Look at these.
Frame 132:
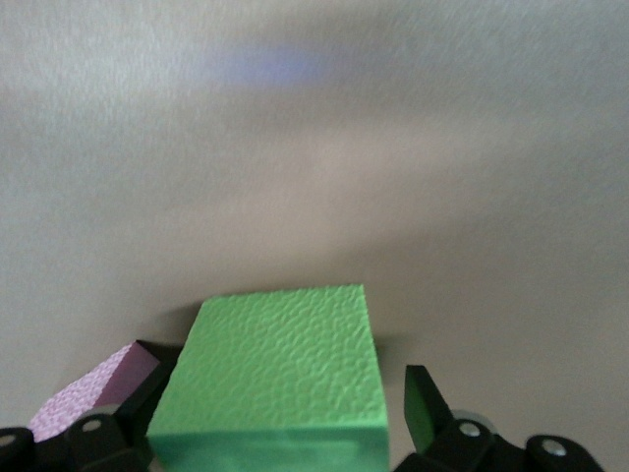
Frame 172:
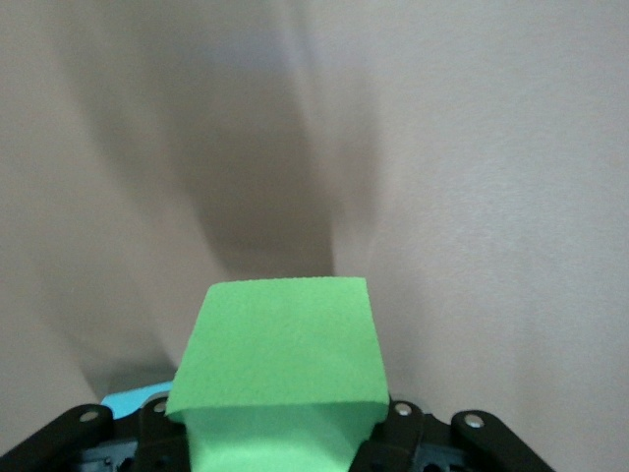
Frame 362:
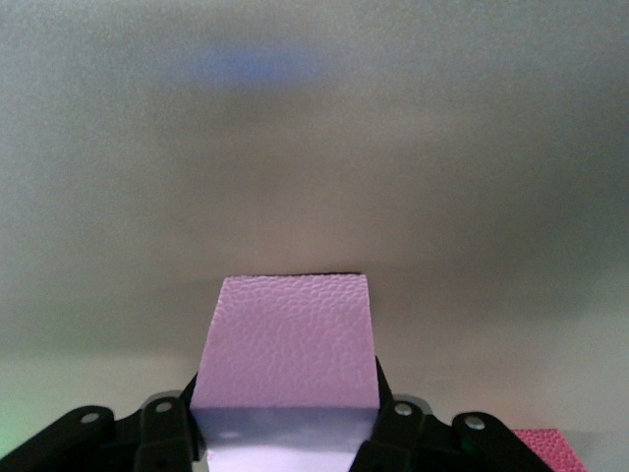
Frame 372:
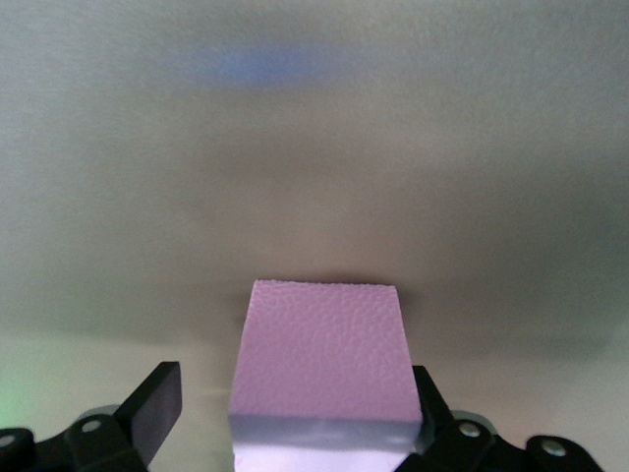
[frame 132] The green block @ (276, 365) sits 10.7 cm from the camera.
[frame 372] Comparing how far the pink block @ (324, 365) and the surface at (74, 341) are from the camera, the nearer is the pink block @ (324, 365).
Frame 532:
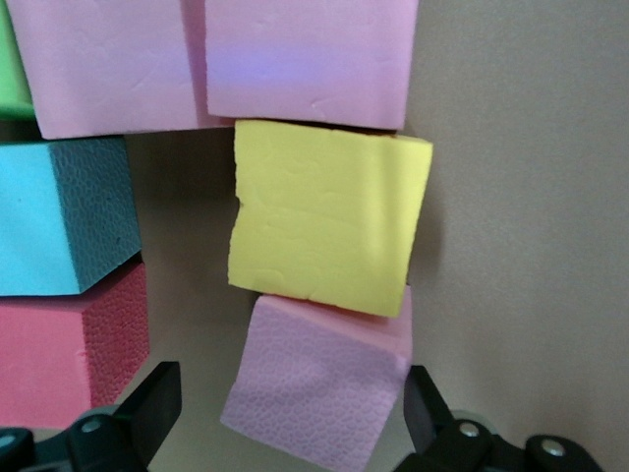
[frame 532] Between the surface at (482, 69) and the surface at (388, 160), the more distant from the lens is the surface at (482, 69).
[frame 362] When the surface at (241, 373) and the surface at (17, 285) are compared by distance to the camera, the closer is the surface at (241, 373).
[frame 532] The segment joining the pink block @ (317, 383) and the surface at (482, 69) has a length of 14.0 cm.
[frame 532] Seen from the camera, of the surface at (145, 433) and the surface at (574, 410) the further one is the surface at (574, 410).
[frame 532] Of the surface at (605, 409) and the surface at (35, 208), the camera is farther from the surface at (605, 409).
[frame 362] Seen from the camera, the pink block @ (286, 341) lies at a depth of 12.9 cm.
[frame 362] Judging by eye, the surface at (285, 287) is 15.0 cm from the camera.
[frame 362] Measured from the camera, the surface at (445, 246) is 15.3 cm away.
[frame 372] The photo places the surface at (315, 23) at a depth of 10.4 cm.
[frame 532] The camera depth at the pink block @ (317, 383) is 13.8 cm.
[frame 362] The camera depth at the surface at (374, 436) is 9.6 cm.
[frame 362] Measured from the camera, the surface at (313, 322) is 13.5 cm away.
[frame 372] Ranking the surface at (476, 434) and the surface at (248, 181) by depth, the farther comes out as the surface at (248, 181).
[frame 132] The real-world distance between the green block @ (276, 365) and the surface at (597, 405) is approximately 15.9 cm.
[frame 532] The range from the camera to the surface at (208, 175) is 18.6 cm.
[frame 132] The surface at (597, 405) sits 17.2 cm from the camera.
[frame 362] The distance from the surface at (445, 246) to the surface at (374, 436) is 8.2 cm.
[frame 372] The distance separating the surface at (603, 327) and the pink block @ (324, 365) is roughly 13.2 cm.
